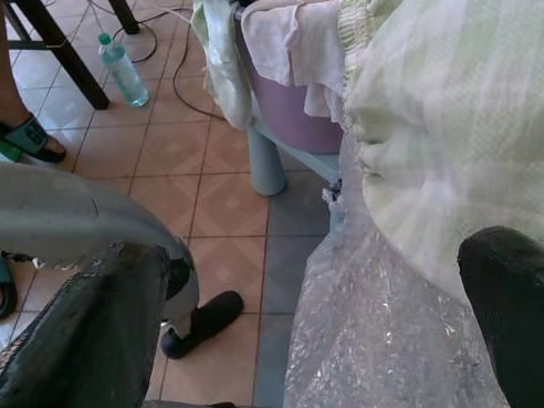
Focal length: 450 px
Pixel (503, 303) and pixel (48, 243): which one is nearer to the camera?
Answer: pixel (503, 303)
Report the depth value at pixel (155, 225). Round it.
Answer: about 23in
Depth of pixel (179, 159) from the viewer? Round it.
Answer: about 46in
